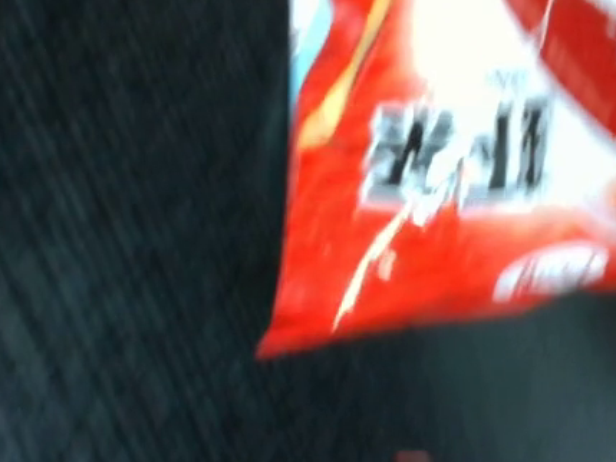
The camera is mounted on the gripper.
### what depth is the spot at pixel column 81, row 353 at
27.6 cm.

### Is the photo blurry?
Yes, it is.

### Looking at this photo, what's the depth of the surface at column 386, row 45?
28.7 cm.

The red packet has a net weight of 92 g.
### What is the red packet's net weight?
The red packet's net weight is 92 g.

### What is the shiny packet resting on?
A dark, textured surface.

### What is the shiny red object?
It is a plastic packet, probably a snack or food wrapper.

